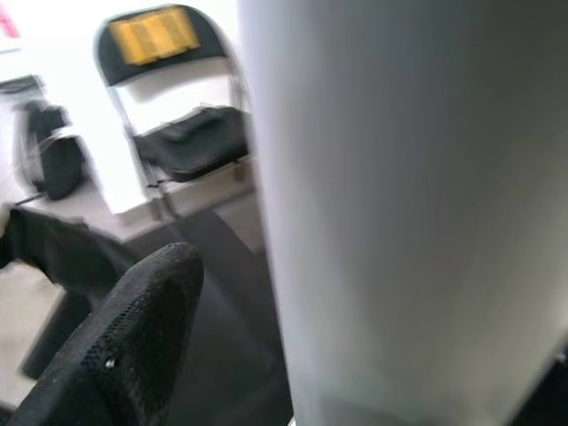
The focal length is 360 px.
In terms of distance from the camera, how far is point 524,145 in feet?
0.166

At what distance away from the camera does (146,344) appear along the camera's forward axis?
68 millimetres

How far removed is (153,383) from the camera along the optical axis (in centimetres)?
6.8

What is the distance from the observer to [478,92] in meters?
0.047

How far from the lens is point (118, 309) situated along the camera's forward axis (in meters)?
0.067

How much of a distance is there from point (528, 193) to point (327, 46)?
0.039m

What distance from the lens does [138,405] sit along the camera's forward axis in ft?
0.206

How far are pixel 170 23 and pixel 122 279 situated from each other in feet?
3.513

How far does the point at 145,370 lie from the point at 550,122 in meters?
0.076

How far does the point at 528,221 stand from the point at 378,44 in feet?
0.128

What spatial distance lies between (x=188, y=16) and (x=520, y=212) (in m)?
1.099

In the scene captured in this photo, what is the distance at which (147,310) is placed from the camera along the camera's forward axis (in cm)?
7.0

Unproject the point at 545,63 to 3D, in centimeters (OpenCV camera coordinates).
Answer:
(2.6, -1.5, 3.6)

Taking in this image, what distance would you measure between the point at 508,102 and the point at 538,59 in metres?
0.011

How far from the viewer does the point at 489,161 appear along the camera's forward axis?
5.3 centimetres

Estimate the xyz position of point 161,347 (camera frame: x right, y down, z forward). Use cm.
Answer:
(-2.5, 2.7, 7.2)

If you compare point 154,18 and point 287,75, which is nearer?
point 287,75

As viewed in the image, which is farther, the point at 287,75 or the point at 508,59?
the point at 287,75

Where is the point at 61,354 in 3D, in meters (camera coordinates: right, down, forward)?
(-0.039, 0.025, 0.063)

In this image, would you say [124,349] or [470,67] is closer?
[470,67]

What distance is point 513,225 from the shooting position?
61mm

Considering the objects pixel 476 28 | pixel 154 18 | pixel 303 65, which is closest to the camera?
pixel 476 28

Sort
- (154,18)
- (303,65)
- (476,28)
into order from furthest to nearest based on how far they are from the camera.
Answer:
1. (154,18)
2. (303,65)
3. (476,28)
